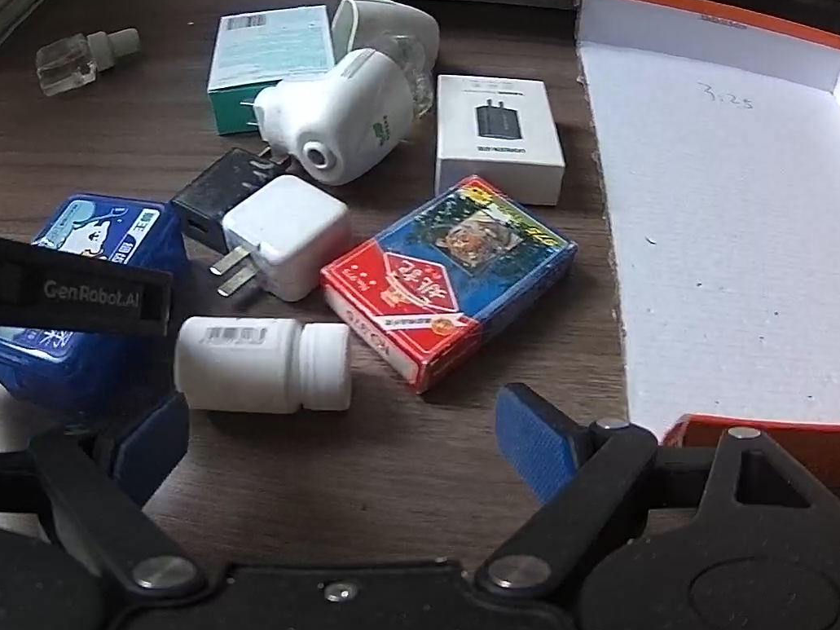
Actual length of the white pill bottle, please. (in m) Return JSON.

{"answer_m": 0.057}

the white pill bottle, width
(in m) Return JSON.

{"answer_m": 0.031}

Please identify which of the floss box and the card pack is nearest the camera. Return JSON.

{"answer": "floss box"}

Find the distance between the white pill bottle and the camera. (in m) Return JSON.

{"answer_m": 0.189}

